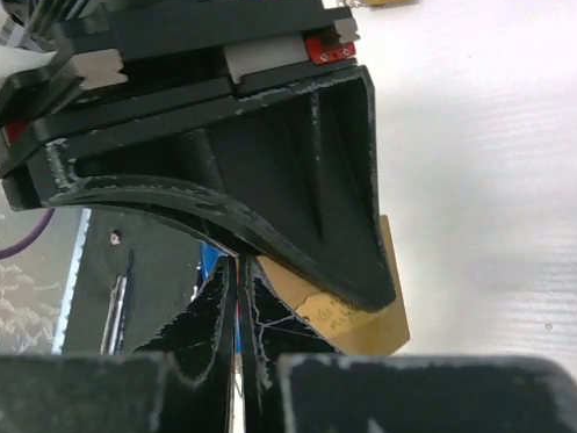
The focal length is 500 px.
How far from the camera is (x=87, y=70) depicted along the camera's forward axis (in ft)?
0.31

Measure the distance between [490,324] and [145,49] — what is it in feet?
0.66

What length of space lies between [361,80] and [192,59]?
56 millimetres

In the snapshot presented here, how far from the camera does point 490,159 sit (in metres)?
0.26

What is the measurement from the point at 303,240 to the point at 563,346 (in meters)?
0.14

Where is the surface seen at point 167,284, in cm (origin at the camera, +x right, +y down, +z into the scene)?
(-8.1, 4.5, 32.9)

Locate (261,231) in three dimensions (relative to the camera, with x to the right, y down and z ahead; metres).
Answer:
(-0.008, 0.004, 0.141)

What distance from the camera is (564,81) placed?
0.849 ft

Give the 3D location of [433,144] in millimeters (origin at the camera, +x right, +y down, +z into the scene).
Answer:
(78, -39, 280)

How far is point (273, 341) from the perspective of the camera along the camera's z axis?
95 millimetres

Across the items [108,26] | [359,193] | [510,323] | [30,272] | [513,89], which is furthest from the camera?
[30,272]

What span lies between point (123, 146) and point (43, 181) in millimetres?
20

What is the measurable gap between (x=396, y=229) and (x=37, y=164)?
0.661 ft

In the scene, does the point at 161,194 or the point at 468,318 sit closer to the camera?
the point at 161,194

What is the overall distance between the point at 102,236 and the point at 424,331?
12.85 inches

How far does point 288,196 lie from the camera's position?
0.491 feet

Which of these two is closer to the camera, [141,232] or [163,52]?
[163,52]

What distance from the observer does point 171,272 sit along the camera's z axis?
1.089 feet

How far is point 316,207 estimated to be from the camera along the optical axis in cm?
15.5

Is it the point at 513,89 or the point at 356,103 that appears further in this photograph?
the point at 513,89

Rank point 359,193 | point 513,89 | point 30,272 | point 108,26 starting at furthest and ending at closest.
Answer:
point 30,272 → point 513,89 → point 359,193 → point 108,26

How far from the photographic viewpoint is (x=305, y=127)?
0.486ft

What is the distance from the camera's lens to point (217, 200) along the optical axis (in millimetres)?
127
